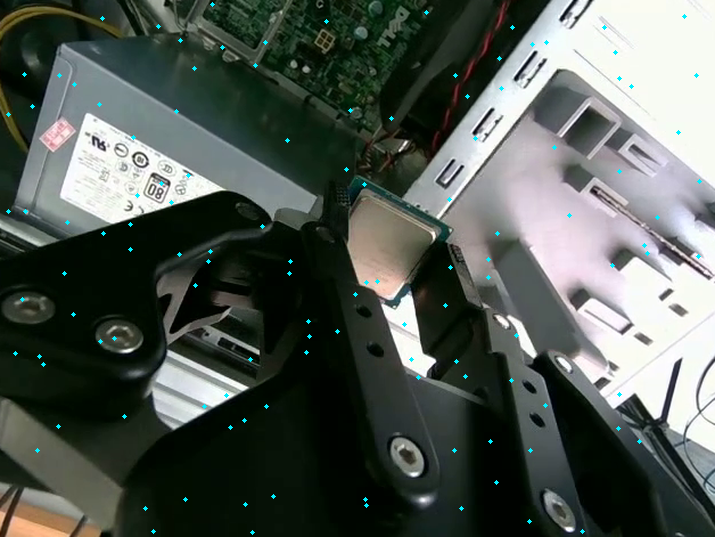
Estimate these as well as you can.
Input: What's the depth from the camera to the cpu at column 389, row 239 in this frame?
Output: 14.8 cm
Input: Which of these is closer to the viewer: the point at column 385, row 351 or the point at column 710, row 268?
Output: the point at column 385, row 351
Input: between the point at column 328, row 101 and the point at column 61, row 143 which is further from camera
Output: the point at column 328, row 101
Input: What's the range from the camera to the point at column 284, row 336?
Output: 10.2 cm
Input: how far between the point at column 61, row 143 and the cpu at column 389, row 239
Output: 14.3 cm
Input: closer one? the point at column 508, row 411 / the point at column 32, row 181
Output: the point at column 508, row 411
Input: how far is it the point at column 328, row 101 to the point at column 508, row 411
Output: 26.9 cm
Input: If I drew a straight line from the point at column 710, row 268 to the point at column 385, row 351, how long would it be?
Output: 38.7 cm
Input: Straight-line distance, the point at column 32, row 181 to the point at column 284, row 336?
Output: 16.1 cm
